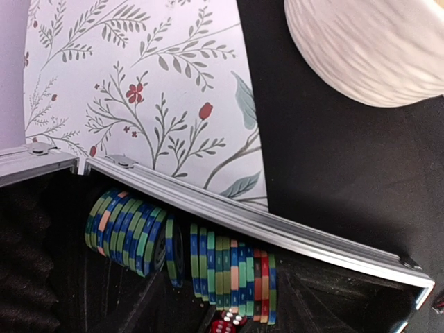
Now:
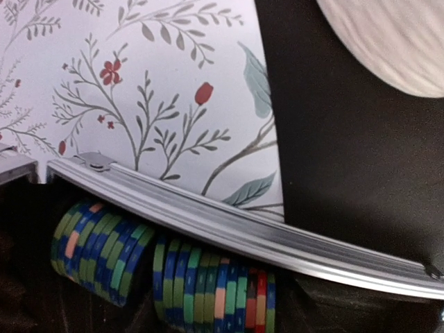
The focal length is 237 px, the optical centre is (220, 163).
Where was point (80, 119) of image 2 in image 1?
[109, 129]
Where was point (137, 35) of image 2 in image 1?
[154, 64]
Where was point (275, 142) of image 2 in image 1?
[259, 148]
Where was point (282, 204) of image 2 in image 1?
[266, 197]
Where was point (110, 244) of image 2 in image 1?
[135, 220]
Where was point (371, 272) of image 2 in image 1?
[337, 251]
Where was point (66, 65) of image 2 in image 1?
[98, 85]
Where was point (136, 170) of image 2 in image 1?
[153, 169]
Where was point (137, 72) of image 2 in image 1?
[156, 94]
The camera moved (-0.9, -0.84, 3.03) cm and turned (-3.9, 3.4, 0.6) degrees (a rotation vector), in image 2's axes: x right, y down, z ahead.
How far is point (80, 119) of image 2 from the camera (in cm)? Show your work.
Same point in image 1: (109, 129)
Lens distortion: too large to triangulate
Depth by eye ~ 10.6 cm
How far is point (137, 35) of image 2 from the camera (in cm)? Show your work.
Same point in image 1: (154, 64)
Lens distortion: too large to triangulate
Depth by eye ~ 9.4 cm
